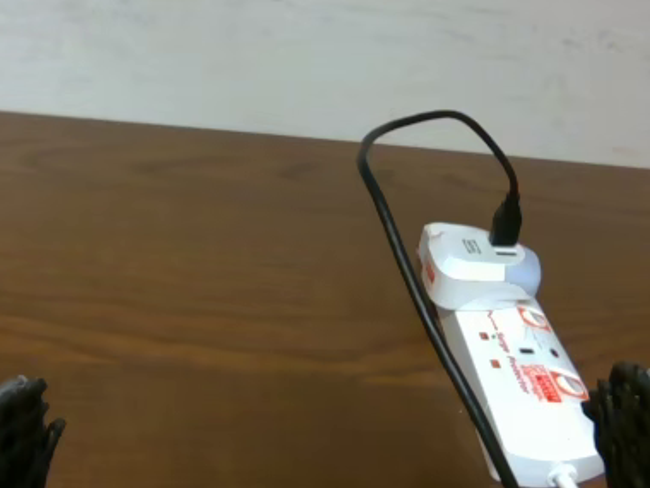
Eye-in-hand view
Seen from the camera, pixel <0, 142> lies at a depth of 51.9 centimetres.
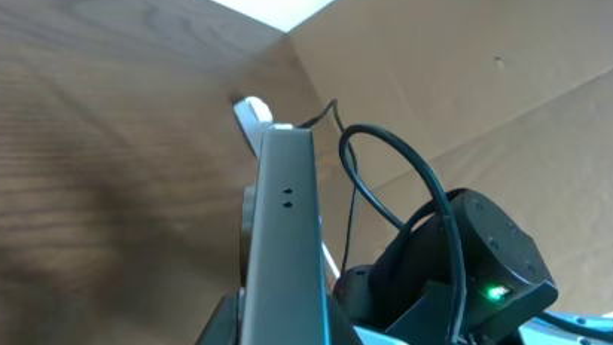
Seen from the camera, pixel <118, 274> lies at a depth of 37.9 centimetres.
